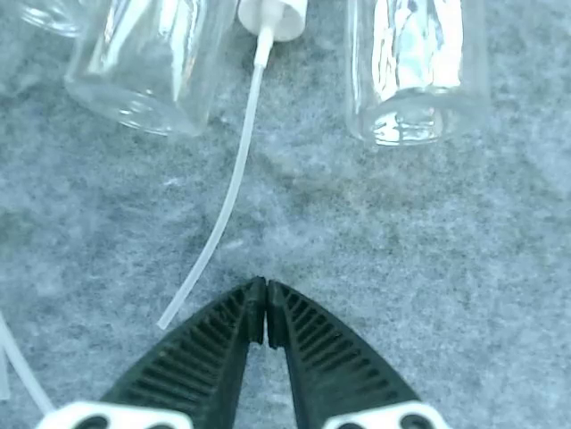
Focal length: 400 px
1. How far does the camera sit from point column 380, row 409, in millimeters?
75
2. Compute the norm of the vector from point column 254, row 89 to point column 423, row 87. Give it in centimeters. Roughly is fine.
6
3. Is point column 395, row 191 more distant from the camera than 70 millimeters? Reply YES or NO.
YES
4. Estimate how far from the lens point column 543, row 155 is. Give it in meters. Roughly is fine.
0.14
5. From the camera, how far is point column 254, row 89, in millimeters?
145
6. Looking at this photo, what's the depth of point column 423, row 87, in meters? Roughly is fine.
0.11
